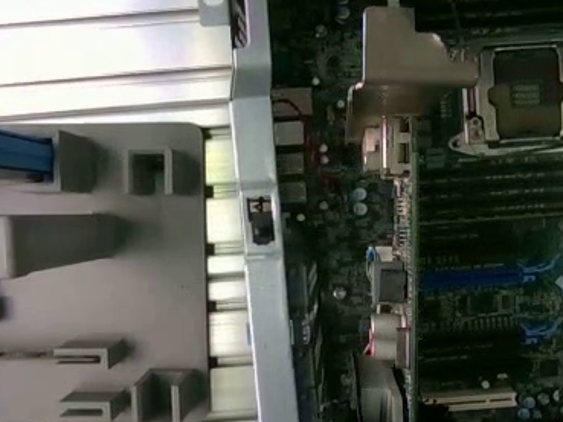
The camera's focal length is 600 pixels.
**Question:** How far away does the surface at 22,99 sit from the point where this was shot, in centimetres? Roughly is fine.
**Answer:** 44

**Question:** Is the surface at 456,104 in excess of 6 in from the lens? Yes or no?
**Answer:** Yes

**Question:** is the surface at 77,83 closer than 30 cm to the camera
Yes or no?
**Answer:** No

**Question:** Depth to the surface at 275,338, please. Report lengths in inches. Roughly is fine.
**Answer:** 10

